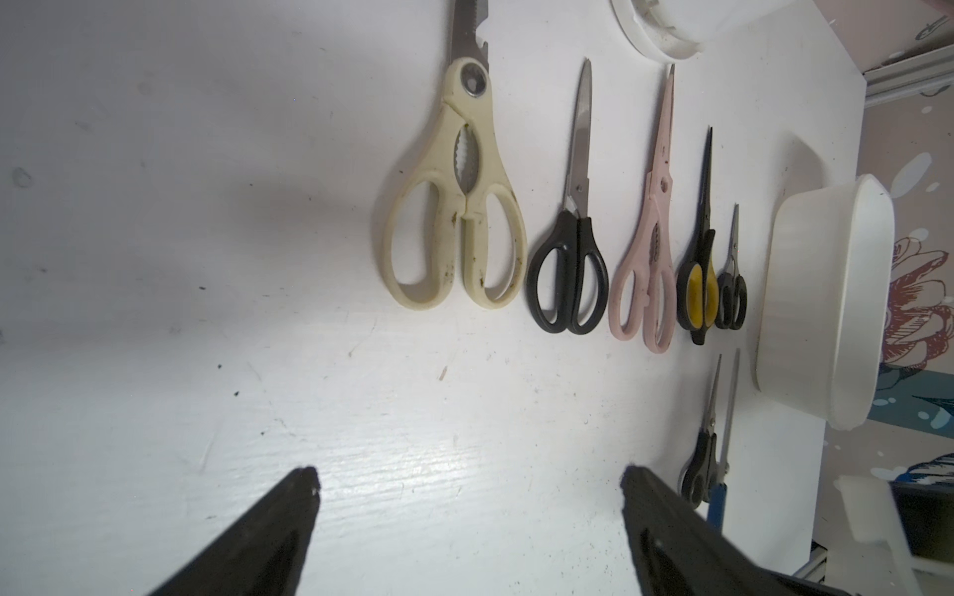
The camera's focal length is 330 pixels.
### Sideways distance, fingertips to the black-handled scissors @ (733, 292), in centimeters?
right by 26.3 centimeters

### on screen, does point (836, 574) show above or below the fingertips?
below

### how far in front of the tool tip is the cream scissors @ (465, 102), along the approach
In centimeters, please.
12.9 centimeters

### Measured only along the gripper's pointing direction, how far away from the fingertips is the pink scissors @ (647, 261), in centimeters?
17.7 centimeters

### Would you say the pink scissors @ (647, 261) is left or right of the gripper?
right

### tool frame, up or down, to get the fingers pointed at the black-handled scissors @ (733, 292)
down

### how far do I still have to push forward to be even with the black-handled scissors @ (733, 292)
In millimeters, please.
236 millimeters

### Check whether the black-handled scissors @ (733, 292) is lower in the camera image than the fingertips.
no

